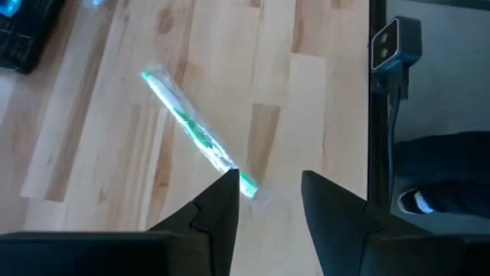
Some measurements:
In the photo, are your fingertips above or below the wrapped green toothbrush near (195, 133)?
below
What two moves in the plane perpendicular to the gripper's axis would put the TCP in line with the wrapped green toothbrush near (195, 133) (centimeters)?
6.5 cm to the left, then 2.8 cm down
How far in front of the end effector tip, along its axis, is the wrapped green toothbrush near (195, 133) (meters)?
0.153 m
